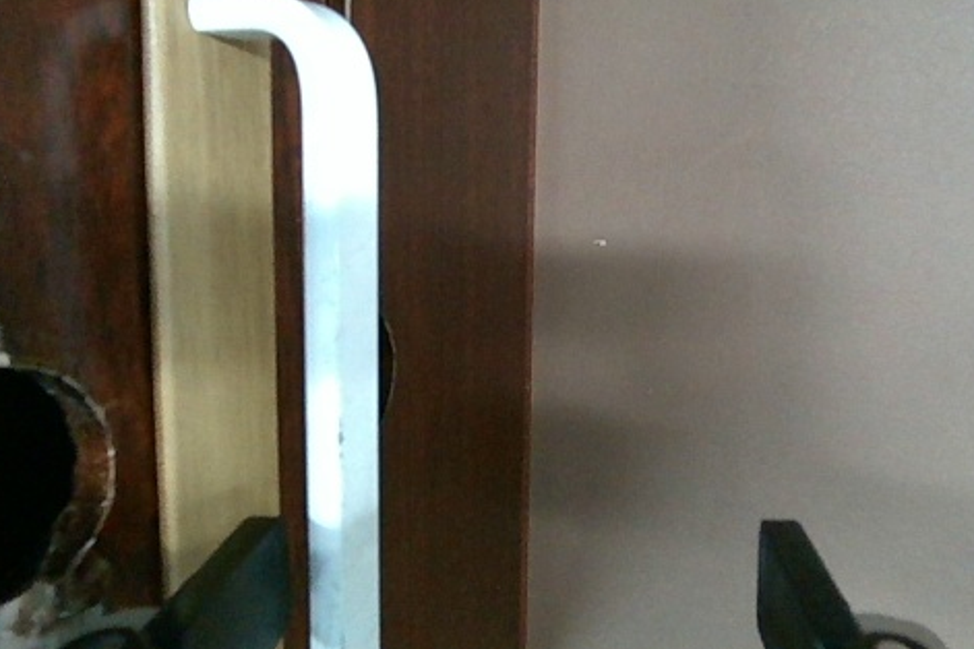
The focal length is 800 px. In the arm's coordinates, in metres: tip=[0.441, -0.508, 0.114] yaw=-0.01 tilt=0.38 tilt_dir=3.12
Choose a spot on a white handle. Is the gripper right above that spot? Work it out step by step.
White handle: at (342, 377)
Where the gripper would land: (679, 406)
Gap right in the picture: about -0.017 m
Gap up in the picture: about 0.044 m
Picture right, in the arm's axes = (cos(yaw), sin(yaw)) = (cos(-0.01), sin(-0.01)) = (1.000, -0.010)
Picture up, in the arm's axes = (-sin(yaw), cos(yaw)) = (0.010, 1.000)
Move = gap right * picture right + gap up * picture up = -0.017 * (1.000, -0.010) + 0.044 * (0.010, 1.000) = (-0.017, 0.044) m
Target = tip + move = (0.441, -0.508) + (-0.017, 0.044) = (0.424, -0.464) m
Distance to move = sqrt((-0.017)^2 + 0.044^2) = 0.047 m
Lined up (within 0.02 m)? 0.047 >= 0.02, so no
